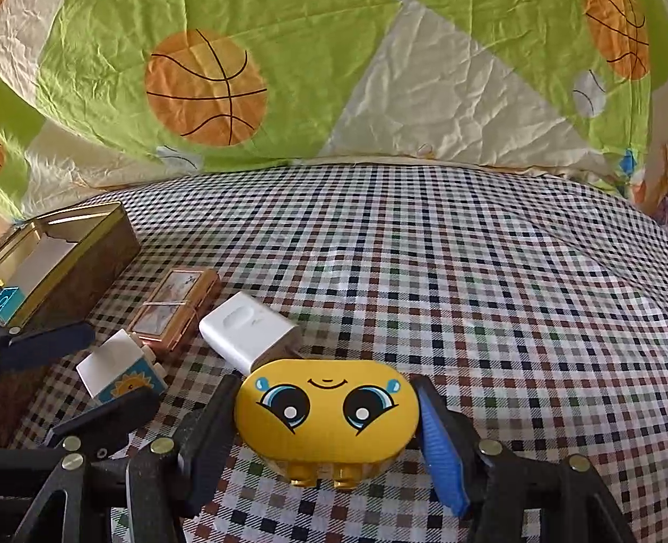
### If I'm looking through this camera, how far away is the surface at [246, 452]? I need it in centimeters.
The camera is 13.0 centimeters from the surface at [246, 452].

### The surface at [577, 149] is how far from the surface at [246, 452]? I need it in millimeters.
486 millimeters

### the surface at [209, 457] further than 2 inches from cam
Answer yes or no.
yes

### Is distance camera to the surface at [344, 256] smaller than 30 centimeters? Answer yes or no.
yes

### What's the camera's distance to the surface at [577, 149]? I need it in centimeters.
It's about 32.5 centimeters away.

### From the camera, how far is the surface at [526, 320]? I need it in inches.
Its depth is about 7.3 inches.

